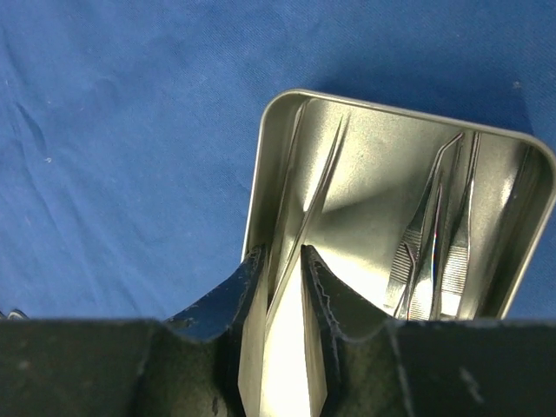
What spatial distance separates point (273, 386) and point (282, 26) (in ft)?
0.532

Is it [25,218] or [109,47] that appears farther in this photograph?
[25,218]

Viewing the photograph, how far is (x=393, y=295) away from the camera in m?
0.145

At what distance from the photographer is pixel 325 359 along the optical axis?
0.060 m

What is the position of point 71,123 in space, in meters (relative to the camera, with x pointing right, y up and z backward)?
(-0.110, 0.045, -0.202)

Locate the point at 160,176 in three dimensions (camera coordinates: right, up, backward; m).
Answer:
(-0.057, 0.015, -0.183)

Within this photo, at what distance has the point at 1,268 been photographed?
277 millimetres

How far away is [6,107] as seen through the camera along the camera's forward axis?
22.4cm

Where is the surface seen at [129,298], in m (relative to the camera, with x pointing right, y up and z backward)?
(-0.085, -0.052, -0.217)

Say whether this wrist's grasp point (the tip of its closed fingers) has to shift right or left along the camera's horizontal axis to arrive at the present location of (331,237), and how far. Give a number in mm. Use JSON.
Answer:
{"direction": "right", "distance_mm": 19}

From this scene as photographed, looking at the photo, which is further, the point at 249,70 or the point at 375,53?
the point at 249,70

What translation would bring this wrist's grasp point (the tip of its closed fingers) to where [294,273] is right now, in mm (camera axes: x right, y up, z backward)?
(5, -11, -12)

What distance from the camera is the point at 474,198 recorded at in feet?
0.398

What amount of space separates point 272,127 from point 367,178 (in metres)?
0.039

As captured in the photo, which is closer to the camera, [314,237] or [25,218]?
[314,237]

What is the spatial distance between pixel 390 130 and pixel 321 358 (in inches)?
3.41

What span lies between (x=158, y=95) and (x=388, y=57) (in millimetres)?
103

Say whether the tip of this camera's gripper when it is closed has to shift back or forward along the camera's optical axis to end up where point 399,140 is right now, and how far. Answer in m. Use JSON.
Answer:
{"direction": "back", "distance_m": 0.022}

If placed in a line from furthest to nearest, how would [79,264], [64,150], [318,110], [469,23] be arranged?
[79,264] > [64,150] > [318,110] > [469,23]

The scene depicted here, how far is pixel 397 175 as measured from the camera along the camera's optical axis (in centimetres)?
13.1

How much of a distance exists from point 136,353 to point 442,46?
122mm

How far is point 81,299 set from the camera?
0.786 feet

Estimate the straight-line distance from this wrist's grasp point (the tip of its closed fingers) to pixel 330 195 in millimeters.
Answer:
29

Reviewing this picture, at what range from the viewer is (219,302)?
0.089 meters

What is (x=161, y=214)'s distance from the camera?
19.0 centimetres

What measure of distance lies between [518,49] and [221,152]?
0.113 meters

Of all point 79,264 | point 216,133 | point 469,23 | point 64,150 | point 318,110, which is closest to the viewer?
point 469,23
